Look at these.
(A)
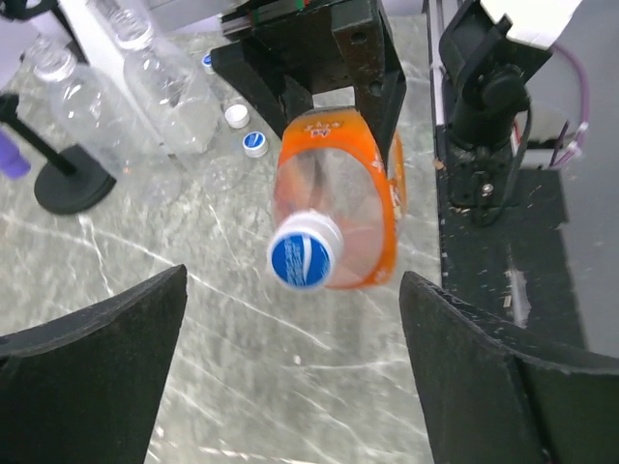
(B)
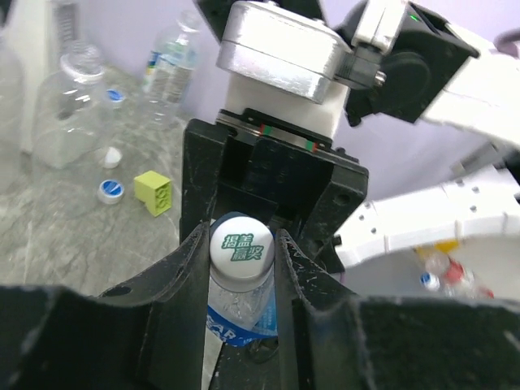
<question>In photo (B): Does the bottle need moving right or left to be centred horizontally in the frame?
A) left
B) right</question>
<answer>B)</answer>
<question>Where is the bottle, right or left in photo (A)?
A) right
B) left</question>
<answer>B)</answer>
